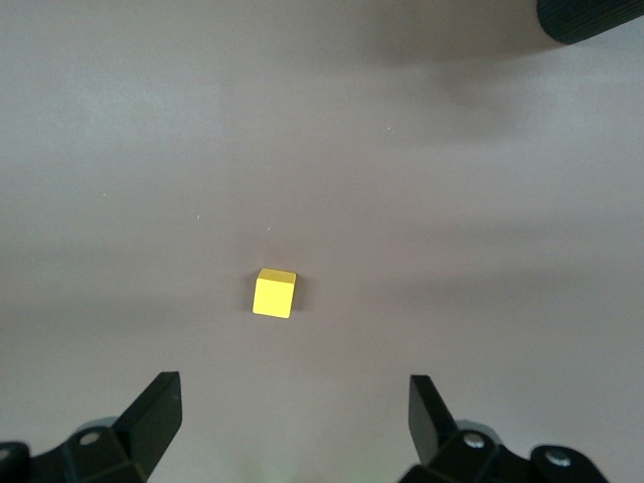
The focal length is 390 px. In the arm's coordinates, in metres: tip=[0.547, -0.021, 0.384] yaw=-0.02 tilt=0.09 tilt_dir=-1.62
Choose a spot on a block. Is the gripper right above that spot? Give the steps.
Block: at (276, 284)
Going straight down, the gripper lands at: (314, 230)
Offset right in the image ≈ -0.050 m
Offset up in the image ≈ -0.060 m
Image right, in the arm's axes = (cos(yaw), sin(yaw)) = (cos(-0.02), sin(-0.02)) = (1.000, -0.020)
Image up, in the arm's axes = (-sin(yaw), cos(yaw)) = (0.020, 1.000)
Move = offset right × image right + offset up × image up = -0.050 × (1.000, -0.020) + (-0.060) × (0.020, 1.000) = (-0.051, -0.059) m
New position = tip + move = (0.547, -0.021) + (-0.051, -0.059) = (0.496, -0.080) m
Length of the move = √((-0.051)² + (-0.059)²) = 0.078 m
Lined up (within 0.02 m)? 0.078 ≥ 0.02, so no
